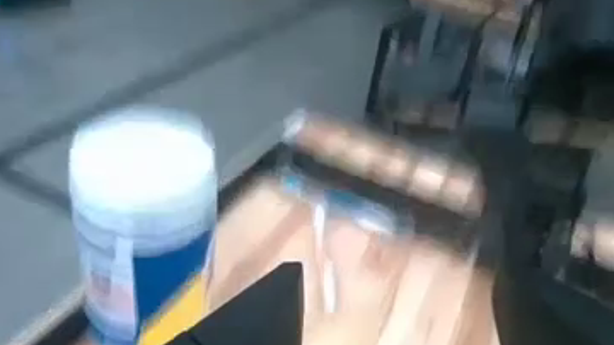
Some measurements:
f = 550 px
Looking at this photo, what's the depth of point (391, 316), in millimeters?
about 602 millimeters
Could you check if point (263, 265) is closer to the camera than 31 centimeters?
no
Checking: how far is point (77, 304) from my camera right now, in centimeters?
about 54.8 centimeters
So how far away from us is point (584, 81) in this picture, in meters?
about 0.211 meters
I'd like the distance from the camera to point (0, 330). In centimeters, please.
about 157.8 centimeters
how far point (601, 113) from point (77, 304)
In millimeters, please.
about 499 millimeters
